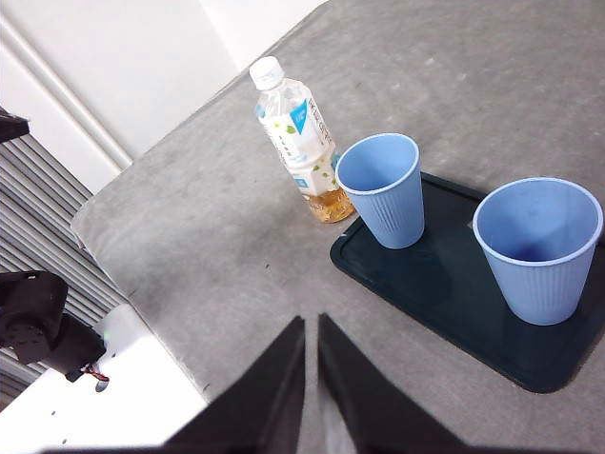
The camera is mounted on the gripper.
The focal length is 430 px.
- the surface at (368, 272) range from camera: 465 mm
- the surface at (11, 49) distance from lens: 1194 mm
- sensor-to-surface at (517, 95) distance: 548 mm
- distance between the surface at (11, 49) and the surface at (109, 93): 274 mm
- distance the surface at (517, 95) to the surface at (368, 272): 310 mm
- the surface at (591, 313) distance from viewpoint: 351 mm
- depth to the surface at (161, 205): 723 mm
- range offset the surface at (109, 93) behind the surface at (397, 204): 977 mm
